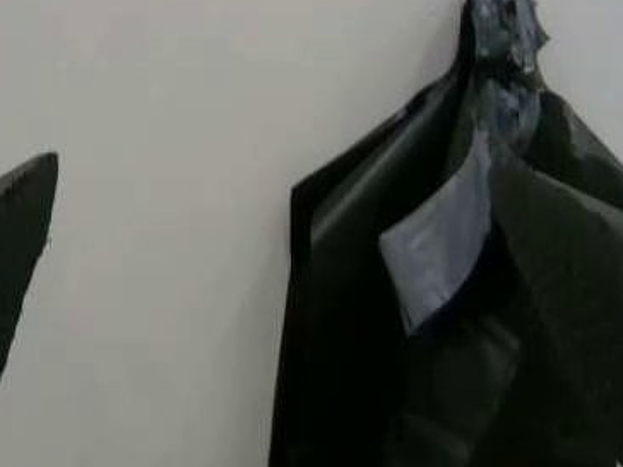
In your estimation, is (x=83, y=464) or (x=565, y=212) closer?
(x=565, y=212)

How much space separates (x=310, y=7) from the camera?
451 millimetres

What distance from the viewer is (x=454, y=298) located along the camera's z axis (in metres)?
0.43

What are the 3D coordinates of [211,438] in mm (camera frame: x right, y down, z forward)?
(-88, 133, 488)

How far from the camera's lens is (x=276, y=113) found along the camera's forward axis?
45.6 centimetres

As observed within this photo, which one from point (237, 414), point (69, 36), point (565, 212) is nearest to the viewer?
point (565, 212)

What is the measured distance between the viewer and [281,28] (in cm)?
44.6

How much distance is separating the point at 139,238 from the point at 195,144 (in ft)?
0.24

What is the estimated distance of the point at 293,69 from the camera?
1.492ft

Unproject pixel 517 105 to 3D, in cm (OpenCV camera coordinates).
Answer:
(15.9, -7.7, 46.2)

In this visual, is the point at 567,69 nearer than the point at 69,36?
No

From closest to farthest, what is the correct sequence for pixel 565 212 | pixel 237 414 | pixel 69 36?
pixel 565 212 < pixel 69 36 < pixel 237 414

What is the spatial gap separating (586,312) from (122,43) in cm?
38.1

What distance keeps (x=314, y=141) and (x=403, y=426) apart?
0.19 meters

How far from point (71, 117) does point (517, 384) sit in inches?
16.23

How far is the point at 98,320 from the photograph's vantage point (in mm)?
441

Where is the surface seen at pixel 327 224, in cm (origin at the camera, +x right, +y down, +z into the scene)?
(1.1, -0.5, 44.1)

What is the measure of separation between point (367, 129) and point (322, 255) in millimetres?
96

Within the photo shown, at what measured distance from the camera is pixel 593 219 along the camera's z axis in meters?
0.10

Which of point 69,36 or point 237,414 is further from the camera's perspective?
point 237,414

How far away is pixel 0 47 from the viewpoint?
0.38 metres

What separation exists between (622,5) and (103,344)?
50.6 centimetres

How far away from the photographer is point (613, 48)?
538 millimetres
